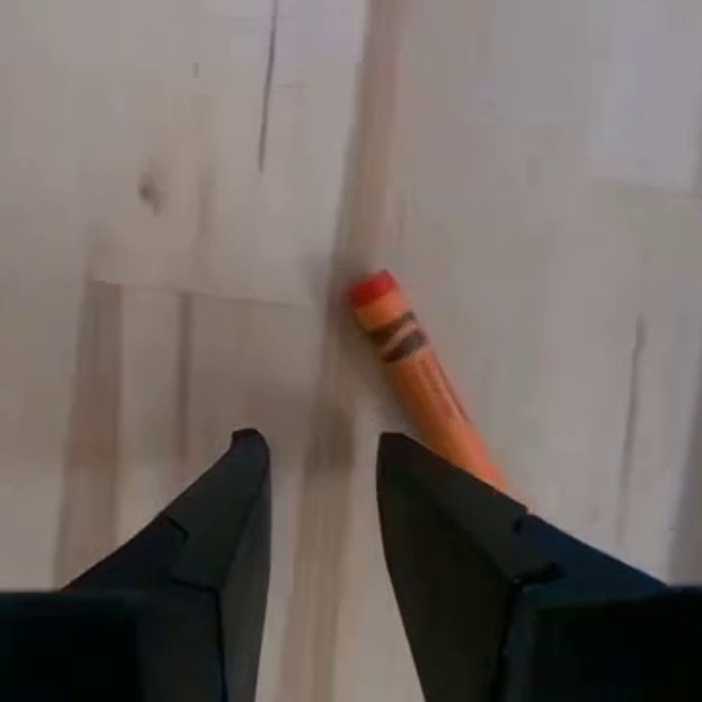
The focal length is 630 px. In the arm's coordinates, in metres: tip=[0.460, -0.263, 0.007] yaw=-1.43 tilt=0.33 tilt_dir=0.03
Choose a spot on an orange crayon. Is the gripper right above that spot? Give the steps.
Orange crayon: at (422, 381)
Going straight down, the gripper lands at: (333, 454)
Gap right in the picture ≈ 0.015 m
Gap up in the picture ≈ 0.014 m
Picture right, in the arm's axes = (cos(yaw), sin(yaw)) = (cos(-1.43), sin(-1.43)) = (0.140, -0.990)
Picture up, in the arm's axes = (-sin(yaw), cos(yaw)) = (0.990, 0.140)
Move = gap right * picture right + gap up * picture up = 0.015 * (0.140, -0.990) + 0.014 * (0.990, 0.140) = (0.016, -0.013) m
Target = tip + move = (0.460, -0.263) + (0.016, -0.013) = (0.476, -0.276) m
Length of the move = sqrt(0.016^2 + (-0.013)^2) = 0.021 m
Lined up (within 0.02 m)? 0.021 >= 0.02, so no
